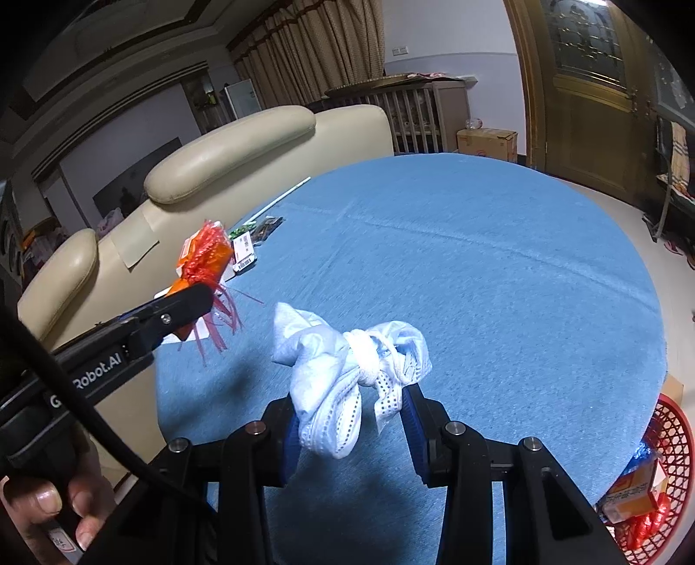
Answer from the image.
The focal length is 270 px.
Q: how far is it the spot at pixel 313,136 to the spot at pixel 447,260
[A] 65.0 cm
[B] 136.5 cm
A: A
Q: So how far is the spot at pixel 396,522 from the spot at pixel 133,195?
[A] 416.0 cm
[B] 280.9 cm
A: A
Q: Estimate the real-world distance between the spot at pixel 507,488 and the spot at pixel 426,209.
[A] 27.4 cm
[B] 120.0 cm
[C] 73.3 cm
[D] 44.8 cm
A: D
Q: How far does the camera sit from the spot at pixel 507,488?
[A] 5.7 cm
[B] 11.3 cm
A: A
Q: Please tell me the depth of the spot at pixel 426,209 as seen from the camera.
[A] 14.3 cm
[B] 30.1 cm
[C] 43.6 cm
[D] 20.7 cm
A: C
